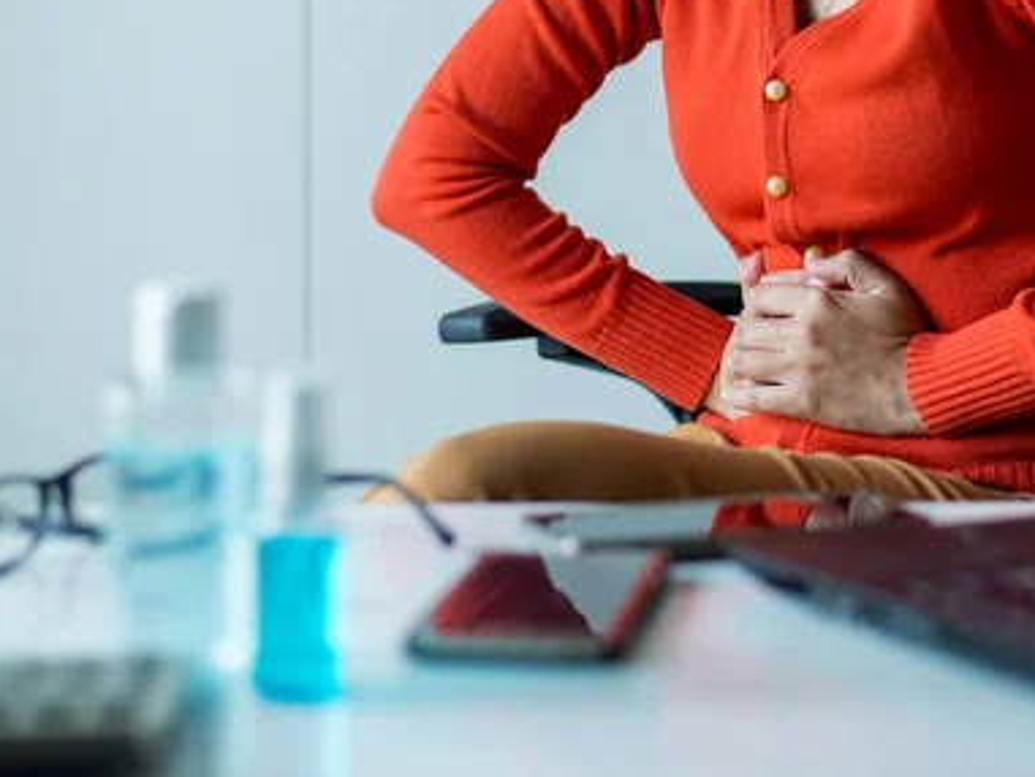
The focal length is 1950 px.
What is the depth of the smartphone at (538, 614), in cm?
65.3
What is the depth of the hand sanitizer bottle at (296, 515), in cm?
59.2
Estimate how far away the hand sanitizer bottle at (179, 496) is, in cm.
60.8
